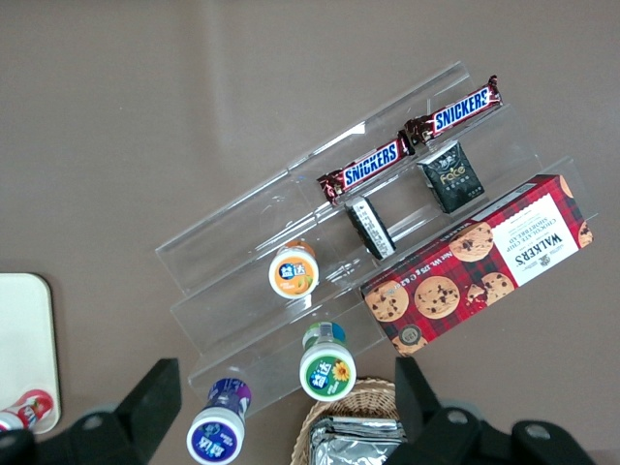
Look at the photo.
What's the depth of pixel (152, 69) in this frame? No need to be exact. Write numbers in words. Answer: fifty-five centimetres
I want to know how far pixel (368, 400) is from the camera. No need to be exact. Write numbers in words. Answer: sixty-two centimetres
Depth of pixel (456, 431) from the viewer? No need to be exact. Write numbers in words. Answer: nine centimetres
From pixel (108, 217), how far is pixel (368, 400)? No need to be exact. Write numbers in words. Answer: forty-nine centimetres
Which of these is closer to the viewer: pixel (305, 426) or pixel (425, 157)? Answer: pixel (425, 157)
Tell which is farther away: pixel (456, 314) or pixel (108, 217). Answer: pixel (108, 217)
